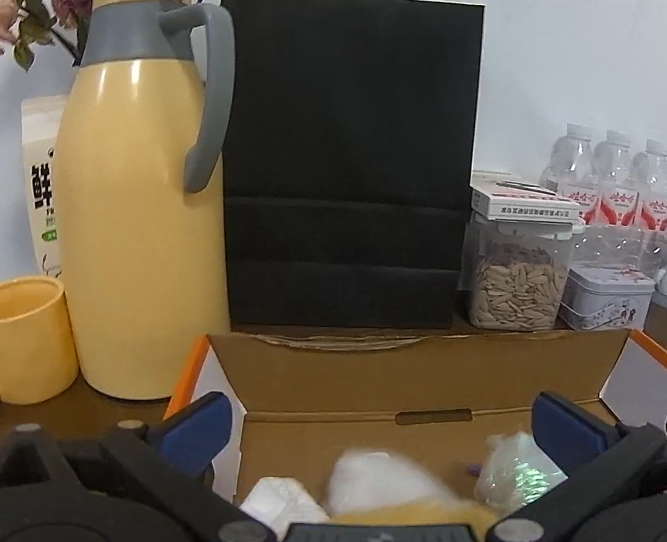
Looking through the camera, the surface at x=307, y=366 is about 30.8 centimetres away.
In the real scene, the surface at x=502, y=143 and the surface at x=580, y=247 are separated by 15.8 centimetres, point to point.
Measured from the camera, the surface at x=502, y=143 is 52.8 centimetres away.
